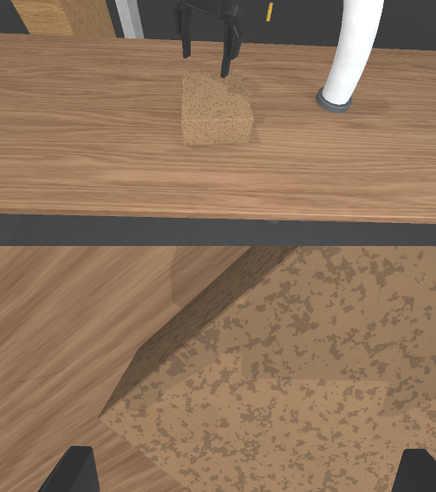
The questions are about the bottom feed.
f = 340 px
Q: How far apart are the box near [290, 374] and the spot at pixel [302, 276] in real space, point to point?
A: roughly 4.0 cm
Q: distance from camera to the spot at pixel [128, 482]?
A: The depth is 28.2 cm.
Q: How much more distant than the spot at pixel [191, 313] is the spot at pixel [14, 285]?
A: The spot at pixel [14, 285] is farther by 3.3 cm.
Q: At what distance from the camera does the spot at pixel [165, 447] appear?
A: Looks like 16.0 cm.
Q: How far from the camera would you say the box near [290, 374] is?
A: Roughly 14.0 cm from the viewpoint.
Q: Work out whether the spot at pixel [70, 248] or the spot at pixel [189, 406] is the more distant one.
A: The spot at pixel [70, 248] is farther.
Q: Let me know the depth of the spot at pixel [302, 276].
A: About 12.2 cm from the camera.
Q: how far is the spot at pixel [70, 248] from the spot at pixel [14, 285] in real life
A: I get 4.5 cm.
